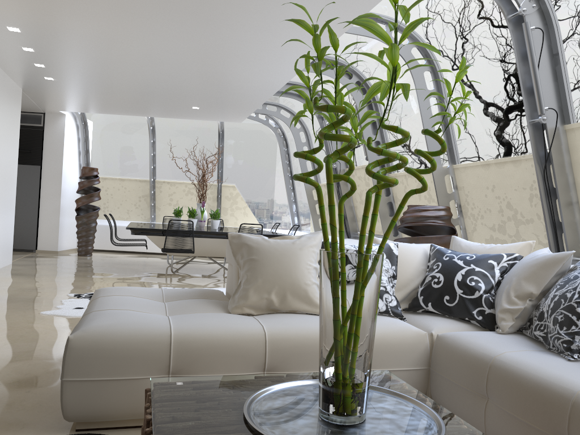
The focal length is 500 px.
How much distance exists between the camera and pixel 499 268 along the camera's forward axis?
9.94 ft

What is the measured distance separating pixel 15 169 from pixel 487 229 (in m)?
7.25

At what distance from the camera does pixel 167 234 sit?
22.9 ft

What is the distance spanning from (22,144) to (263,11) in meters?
7.87

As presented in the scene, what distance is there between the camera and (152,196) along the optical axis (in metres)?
11.7

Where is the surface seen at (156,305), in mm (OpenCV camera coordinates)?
(-784, 516, 2940)

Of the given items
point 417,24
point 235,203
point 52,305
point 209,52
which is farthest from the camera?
point 235,203

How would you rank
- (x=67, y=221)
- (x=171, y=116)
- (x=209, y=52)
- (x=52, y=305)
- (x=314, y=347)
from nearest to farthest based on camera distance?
(x=314, y=347) → (x=52, y=305) → (x=209, y=52) → (x=171, y=116) → (x=67, y=221)

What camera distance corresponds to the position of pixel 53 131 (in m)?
10.4

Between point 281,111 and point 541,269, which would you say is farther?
point 281,111

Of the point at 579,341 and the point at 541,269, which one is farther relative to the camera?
the point at 541,269

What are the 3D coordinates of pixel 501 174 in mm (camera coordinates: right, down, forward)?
(2087, -428, 4956)

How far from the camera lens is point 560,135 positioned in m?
4.14

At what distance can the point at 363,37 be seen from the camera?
19.8 ft

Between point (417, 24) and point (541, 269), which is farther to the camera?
point (541, 269)

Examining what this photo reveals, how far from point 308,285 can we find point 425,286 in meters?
0.76

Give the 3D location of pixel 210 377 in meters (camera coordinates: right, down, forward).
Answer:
(-0.29, 0.60, 1.87)

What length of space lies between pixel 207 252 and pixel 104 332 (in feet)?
19.2

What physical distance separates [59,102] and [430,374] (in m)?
8.72

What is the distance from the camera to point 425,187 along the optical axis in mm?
1491

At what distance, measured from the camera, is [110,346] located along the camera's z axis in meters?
2.27

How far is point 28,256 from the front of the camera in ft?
31.6

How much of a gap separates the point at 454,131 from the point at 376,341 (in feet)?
12.0
